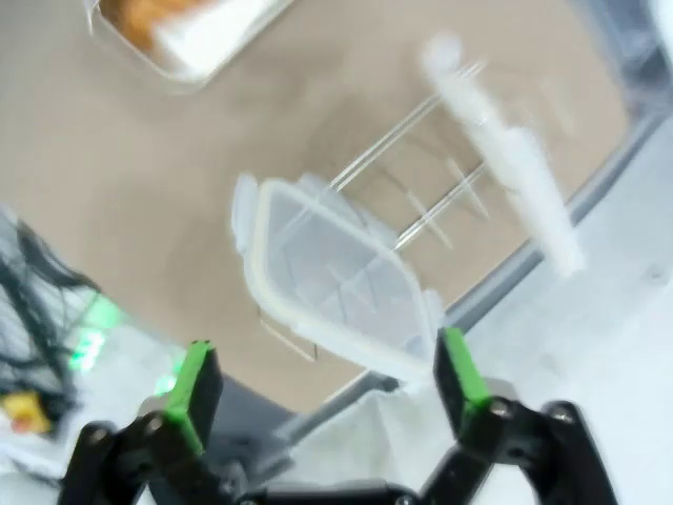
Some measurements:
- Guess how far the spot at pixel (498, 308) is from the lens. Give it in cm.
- approximately 155.5 centimeters
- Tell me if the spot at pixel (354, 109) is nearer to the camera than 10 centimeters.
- no
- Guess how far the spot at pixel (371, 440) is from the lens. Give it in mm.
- approximately 1477 millimeters
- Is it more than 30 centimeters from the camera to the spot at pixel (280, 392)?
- yes
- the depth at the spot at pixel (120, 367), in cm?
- approximately 48.2 centimeters
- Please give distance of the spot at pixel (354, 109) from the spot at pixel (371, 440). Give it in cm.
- approximately 145.9 centimeters
